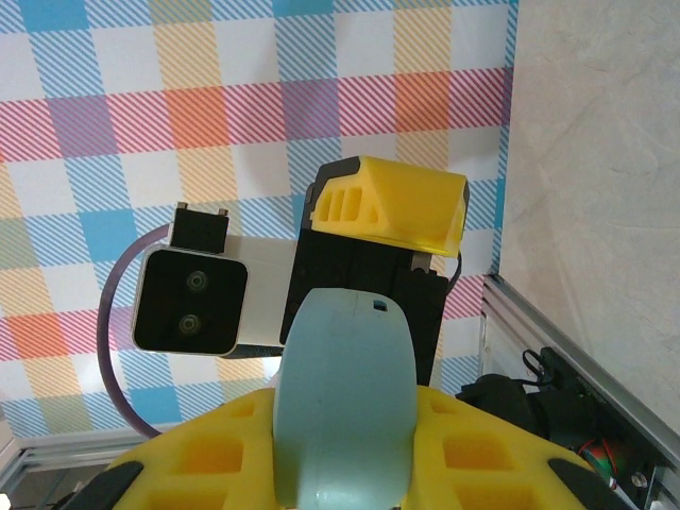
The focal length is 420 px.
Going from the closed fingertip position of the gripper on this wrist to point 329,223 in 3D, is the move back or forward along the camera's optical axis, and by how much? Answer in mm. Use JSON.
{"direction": "forward", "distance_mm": 54}

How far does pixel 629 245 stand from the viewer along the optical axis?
40.2 cm

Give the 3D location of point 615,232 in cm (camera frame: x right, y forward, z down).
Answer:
(28.5, 42.0, -2.5)

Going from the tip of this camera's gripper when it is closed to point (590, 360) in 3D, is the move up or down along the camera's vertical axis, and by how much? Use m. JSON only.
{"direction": "down", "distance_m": 0.087}

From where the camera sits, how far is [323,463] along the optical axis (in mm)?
76

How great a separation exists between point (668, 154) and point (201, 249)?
38.9cm

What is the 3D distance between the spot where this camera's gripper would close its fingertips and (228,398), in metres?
0.79

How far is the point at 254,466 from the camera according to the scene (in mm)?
69

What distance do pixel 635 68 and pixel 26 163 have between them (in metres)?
0.81

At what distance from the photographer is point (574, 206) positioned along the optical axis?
484 millimetres

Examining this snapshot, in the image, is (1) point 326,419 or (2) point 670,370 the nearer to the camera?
(1) point 326,419

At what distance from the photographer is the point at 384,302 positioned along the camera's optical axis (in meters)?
0.10

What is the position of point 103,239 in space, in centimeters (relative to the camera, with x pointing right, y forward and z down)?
(-38.9, 69.6, -2.9)

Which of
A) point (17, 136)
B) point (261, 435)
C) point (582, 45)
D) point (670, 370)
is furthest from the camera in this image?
point (17, 136)

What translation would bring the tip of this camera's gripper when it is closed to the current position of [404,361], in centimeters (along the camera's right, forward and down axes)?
(1.3, -0.7, -1.3)

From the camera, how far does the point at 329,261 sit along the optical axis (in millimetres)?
182

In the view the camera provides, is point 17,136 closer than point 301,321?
No

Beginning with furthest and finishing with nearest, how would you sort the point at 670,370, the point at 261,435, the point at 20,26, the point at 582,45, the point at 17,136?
the point at 17,136 → the point at 20,26 → the point at 582,45 → the point at 670,370 → the point at 261,435

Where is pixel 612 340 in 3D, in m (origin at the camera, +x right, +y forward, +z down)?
(0.293, 0.437, 0.089)

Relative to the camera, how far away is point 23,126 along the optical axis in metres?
0.63

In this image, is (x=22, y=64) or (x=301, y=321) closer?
(x=301, y=321)

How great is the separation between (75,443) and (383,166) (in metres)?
0.98

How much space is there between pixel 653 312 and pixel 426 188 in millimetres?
382

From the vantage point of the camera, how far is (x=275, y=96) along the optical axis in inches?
25.10

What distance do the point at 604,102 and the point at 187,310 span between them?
1.487 feet

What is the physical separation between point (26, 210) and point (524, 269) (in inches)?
31.23

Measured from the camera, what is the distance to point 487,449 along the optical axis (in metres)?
0.07
